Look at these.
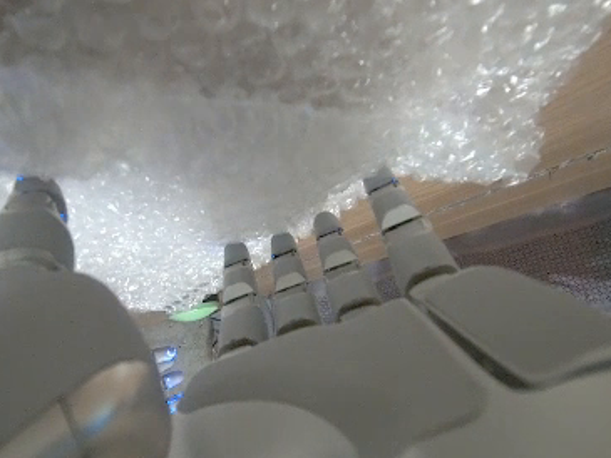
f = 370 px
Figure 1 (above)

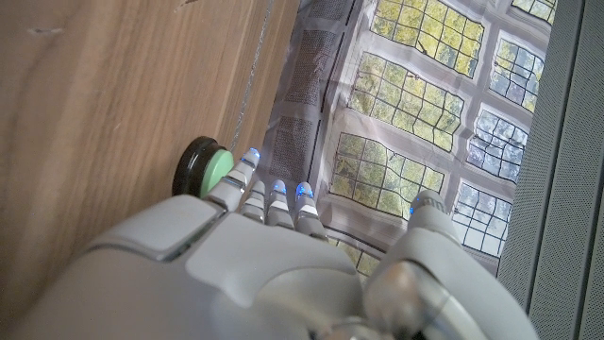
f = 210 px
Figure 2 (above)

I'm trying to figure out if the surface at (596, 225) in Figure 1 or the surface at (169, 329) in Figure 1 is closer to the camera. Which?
The surface at (596, 225) in Figure 1

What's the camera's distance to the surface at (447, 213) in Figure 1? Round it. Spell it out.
Forty-four centimetres

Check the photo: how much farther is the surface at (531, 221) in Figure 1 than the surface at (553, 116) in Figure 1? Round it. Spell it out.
Thirty-seven centimetres

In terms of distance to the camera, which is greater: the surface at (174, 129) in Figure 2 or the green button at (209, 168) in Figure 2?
The green button at (209, 168) in Figure 2

